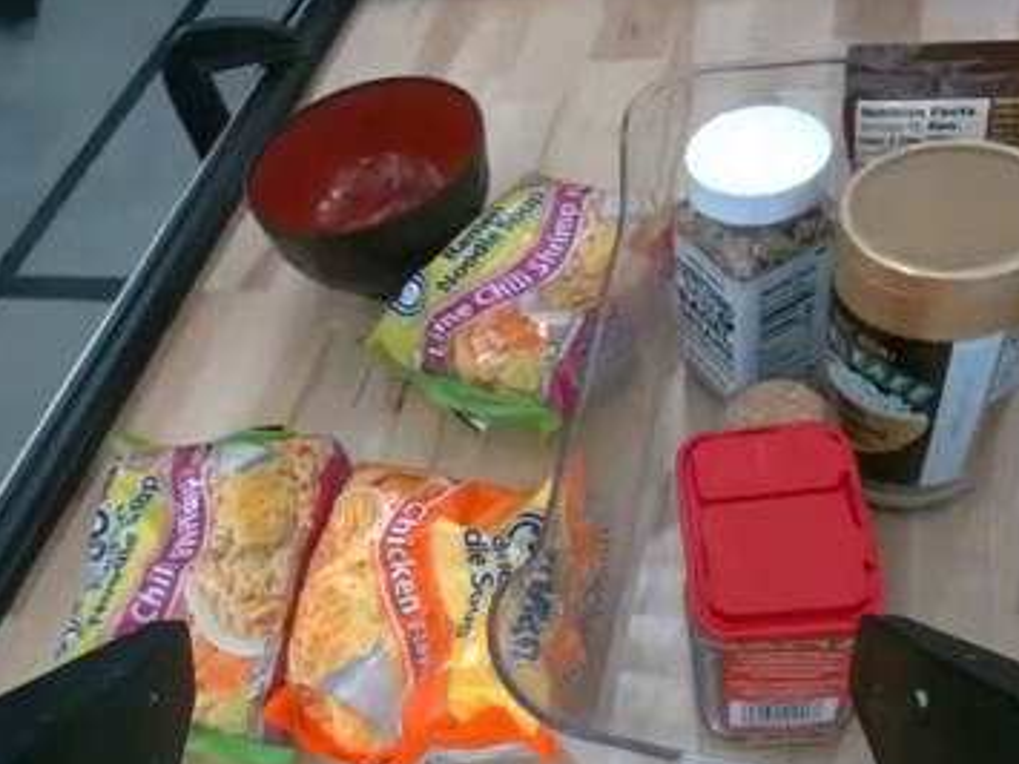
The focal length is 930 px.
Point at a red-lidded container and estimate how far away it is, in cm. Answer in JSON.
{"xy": [782, 561], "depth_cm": 24.0}
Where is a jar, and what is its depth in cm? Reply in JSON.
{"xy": [954, 219], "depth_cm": 25.7}
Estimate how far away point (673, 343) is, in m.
0.395
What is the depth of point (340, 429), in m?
0.422
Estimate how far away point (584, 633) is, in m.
0.315
